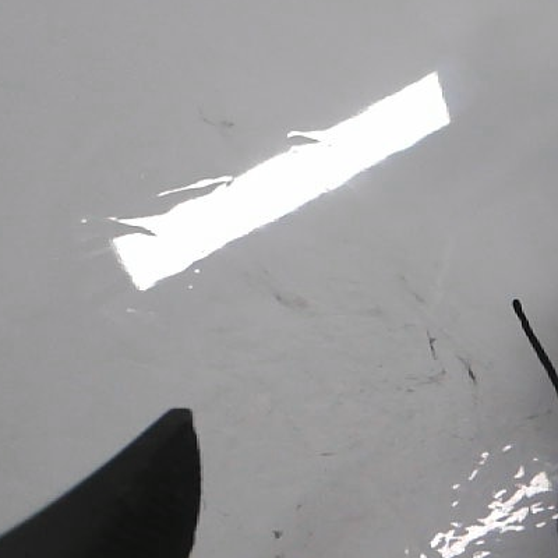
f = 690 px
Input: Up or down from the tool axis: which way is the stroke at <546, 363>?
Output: down
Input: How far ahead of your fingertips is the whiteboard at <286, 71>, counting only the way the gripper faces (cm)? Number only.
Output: 17.3
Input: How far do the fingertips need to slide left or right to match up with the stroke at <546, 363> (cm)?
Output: right 5.8
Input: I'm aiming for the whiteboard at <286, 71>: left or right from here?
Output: left
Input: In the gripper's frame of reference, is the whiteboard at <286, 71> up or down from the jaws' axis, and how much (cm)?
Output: up 4.9
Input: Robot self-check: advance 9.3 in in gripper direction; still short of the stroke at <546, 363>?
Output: no
